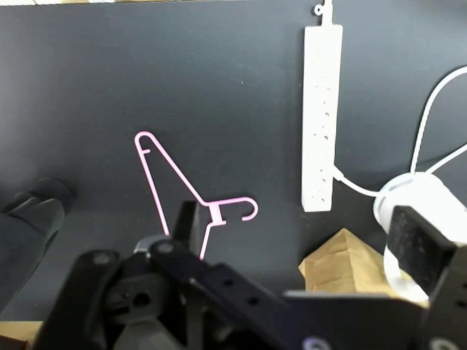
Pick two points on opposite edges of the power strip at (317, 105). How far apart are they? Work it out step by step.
Actual size ≈ 5.8 cm
Opposite edges: (303, 105), (337, 107)
Apparent size = √((337 - 303)² + (107 - 105)²) = 34 px
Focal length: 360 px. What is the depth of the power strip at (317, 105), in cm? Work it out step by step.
Distance from the camera = focal length · actual size / apparent size = 360 · 5.8 / 34 = 61.4 cm
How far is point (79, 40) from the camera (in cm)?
58.4
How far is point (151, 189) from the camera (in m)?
0.71
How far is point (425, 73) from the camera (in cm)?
59.8
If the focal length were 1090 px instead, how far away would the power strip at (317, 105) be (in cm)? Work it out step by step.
Distance from the camera = focal length · actual size / apparent size = 1090 · 5.8 / 34 = 185.9 cm
